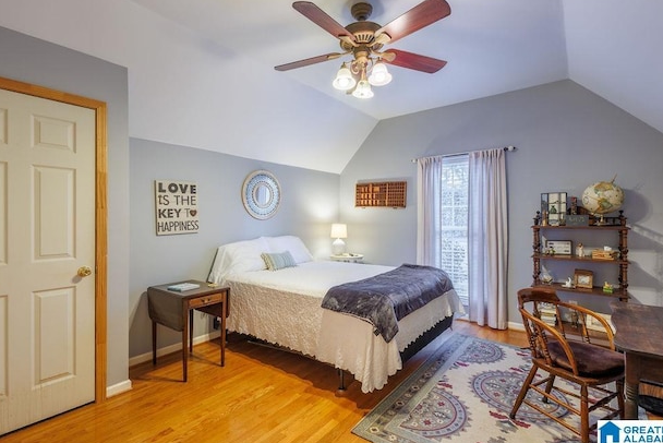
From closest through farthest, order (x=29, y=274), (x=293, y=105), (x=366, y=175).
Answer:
(x=29, y=274) → (x=293, y=105) → (x=366, y=175)

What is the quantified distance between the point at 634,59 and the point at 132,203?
13.3ft

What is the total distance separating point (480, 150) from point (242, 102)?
2.93m

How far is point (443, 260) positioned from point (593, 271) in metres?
1.61

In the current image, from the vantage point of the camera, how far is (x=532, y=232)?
12.7ft

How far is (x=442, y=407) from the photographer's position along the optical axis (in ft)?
7.77

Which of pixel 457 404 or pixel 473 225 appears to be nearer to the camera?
pixel 457 404

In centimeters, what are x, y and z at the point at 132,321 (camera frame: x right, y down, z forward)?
(-180, 90, 301)

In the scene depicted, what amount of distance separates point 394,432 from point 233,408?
1.12 m

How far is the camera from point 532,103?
384cm

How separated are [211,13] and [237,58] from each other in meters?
0.62

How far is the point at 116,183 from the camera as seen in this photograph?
2474 millimetres

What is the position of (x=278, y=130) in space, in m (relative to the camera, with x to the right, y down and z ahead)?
(-0.64, -1.11, 4.04)

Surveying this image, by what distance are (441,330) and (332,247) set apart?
2458 millimetres

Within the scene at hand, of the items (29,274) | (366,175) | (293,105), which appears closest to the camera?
(29,274)

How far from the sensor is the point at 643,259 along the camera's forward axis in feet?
10.8

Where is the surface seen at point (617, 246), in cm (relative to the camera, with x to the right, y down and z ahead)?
(292, 25, 340)

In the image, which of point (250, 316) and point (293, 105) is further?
point (293, 105)

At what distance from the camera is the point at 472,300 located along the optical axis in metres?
4.25

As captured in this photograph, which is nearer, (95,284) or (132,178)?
(95,284)

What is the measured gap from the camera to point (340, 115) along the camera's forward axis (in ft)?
14.7

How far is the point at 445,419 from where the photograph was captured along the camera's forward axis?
87.9 inches

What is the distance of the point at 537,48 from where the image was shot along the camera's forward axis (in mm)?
2884
